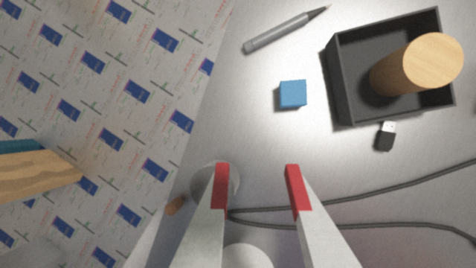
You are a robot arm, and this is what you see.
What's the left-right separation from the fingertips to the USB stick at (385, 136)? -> Right: 15.3 cm
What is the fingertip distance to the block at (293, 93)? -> About 14.4 cm
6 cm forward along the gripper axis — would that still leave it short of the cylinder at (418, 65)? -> Yes
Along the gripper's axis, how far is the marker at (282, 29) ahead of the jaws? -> About 18.9 cm
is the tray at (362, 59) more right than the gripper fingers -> Yes
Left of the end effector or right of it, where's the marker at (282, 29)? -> Right
